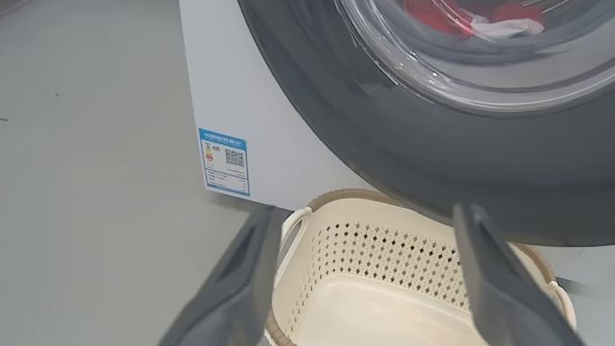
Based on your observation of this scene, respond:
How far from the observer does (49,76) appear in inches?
33.96

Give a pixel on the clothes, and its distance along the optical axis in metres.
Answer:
(433, 4), 0.406 metres

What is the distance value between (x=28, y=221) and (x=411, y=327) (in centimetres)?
51.6

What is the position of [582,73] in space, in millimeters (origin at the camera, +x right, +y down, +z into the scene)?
(234, -85, 348)

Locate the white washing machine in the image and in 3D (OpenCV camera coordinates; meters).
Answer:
(233, 77), at (-0.078, -0.105, 0.500)

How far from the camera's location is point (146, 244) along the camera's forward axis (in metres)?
0.609

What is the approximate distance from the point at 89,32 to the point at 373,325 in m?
0.848

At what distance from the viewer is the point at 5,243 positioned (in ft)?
1.956

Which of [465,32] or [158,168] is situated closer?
[465,32]

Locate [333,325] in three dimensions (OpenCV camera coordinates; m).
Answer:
(0.033, 0.183, 0.529)

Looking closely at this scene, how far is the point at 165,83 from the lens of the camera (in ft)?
2.866

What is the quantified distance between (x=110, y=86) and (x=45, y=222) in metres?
0.323

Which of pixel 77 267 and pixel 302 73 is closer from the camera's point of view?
pixel 302 73

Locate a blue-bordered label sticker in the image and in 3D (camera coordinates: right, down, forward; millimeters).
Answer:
(223, 162), at (-105, -13, 597)

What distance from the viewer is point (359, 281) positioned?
1.863ft

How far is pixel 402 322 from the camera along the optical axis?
0.536 m

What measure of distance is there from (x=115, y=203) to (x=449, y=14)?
1.675 feet

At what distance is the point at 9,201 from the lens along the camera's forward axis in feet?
2.118

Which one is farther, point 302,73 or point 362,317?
point 362,317

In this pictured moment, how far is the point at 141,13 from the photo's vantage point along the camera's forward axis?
1069 mm
